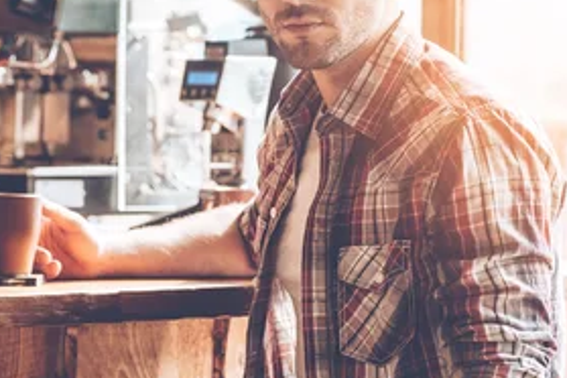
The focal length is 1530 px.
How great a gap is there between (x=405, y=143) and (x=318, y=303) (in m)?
0.21

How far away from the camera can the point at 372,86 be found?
71.2 inches

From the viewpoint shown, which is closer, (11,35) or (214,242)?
(214,242)

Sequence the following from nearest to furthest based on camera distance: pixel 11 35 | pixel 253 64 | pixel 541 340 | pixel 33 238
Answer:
pixel 541 340
pixel 33 238
pixel 253 64
pixel 11 35

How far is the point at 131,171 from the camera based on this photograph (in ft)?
12.9

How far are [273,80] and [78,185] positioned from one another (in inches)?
35.2

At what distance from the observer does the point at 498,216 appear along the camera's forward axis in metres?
1.61

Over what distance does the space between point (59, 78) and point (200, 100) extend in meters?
0.98

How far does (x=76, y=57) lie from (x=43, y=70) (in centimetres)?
11

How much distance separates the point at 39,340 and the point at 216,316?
0.24m

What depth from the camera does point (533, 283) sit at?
160 cm

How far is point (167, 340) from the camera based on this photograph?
2.13m

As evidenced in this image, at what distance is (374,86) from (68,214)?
1.79ft

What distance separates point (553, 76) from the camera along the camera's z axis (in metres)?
3.90

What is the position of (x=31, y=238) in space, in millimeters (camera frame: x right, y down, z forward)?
(-330, 65, 1986)

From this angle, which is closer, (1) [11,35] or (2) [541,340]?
(2) [541,340]

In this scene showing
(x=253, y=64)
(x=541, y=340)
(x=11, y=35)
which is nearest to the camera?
(x=541, y=340)

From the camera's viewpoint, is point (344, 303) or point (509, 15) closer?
point (344, 303)

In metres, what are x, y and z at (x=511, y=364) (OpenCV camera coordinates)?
(0.23, 0.18, 1.57)

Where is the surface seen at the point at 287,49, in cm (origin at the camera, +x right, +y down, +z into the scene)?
(0, -17, 185)

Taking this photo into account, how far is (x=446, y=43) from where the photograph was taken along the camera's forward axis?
139 inches

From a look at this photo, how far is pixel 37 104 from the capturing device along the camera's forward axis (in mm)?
4098

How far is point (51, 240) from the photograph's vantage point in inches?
84.1
